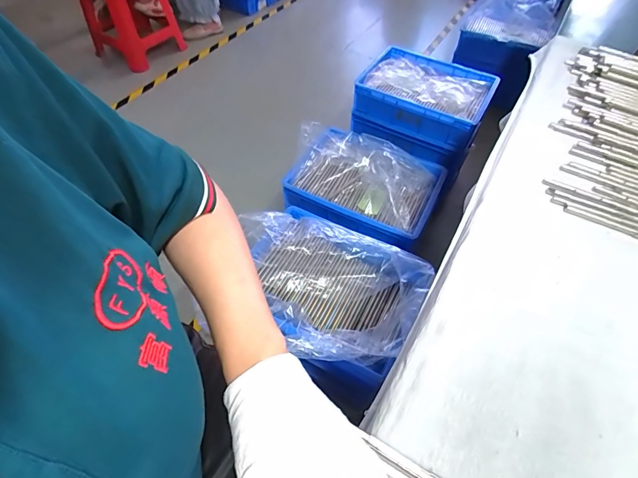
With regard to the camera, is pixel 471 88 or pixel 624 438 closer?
pixel 624 438

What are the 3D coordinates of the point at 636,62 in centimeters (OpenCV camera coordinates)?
(45.1, -25.0, 49.3)

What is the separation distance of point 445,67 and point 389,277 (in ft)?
2.65

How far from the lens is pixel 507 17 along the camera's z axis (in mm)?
1532

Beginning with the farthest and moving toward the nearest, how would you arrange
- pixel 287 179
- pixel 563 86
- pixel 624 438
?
pixel 287 179 → pixel 563 86 → pixel 624 438

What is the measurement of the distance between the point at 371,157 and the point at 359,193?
0.409 ft

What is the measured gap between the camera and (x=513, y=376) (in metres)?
0.29

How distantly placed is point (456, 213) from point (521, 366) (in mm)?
1028

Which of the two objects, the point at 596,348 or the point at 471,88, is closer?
the point at 596,348

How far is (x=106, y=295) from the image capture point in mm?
179

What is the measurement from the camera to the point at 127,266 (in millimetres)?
202

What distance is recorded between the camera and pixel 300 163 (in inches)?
40.68

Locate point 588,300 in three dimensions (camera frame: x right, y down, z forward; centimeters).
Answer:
(25.5, 5.8, 33.5)

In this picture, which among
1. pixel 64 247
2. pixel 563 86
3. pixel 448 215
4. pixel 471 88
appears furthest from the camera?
pixel 448 215

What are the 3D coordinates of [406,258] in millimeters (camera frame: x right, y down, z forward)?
(207, 45, 846)

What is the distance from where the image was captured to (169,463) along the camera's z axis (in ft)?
0.60

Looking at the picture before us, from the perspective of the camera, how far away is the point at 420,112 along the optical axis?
108.4 centimetres

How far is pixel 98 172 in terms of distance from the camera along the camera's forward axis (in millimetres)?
225

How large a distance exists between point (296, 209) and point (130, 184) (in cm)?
71.0

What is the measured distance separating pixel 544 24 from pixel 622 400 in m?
1.72

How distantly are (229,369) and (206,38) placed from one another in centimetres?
225.8

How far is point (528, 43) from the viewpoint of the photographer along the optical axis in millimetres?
1453

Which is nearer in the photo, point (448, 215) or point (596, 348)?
point (596, 348)
